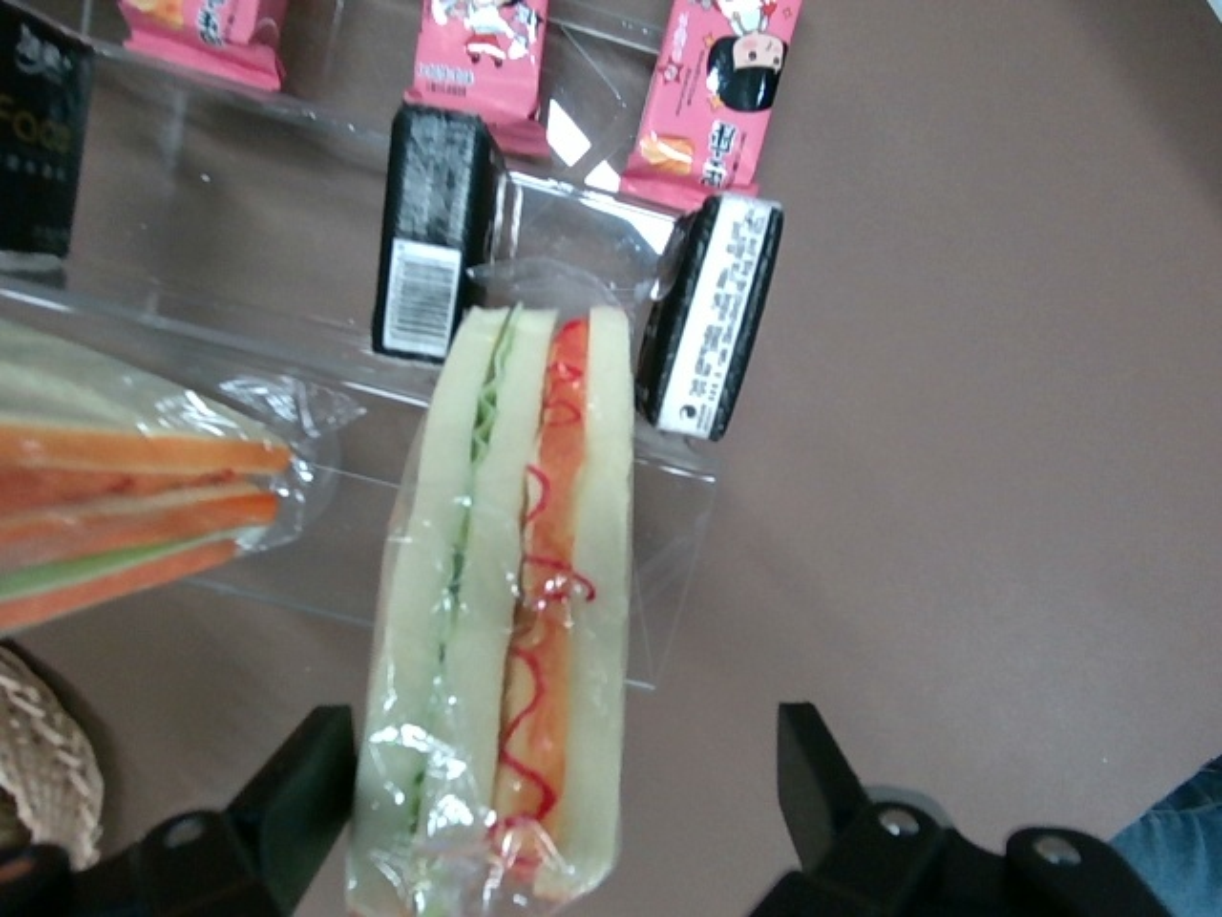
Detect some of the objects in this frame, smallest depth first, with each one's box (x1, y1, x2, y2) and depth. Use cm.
- wrapped sandwich: [348, 308, 634, 917]; 14.4 cm
- wrapped sandwich: [0, 321, 290, 630]; 17.0 cm
- black packaged snack: [372, 103, 504, 361]; 21.4 cm
- black packaged snack: [636, 193, 783, 441]; 22.5 cm
- black packaged snack: [0, 0, 94, 269]; 22.6 cm
- pink snack packet: [405, 0, 550, 157]; 28.0 cm
- pink snack packet: [621, 0, 802, 212]; 28.5 cm
- clear plastic tray: [0, 0, 716, 686]; 34.6 cm
- woven basket: [0, 646, 103, 869]; 34.7 cm

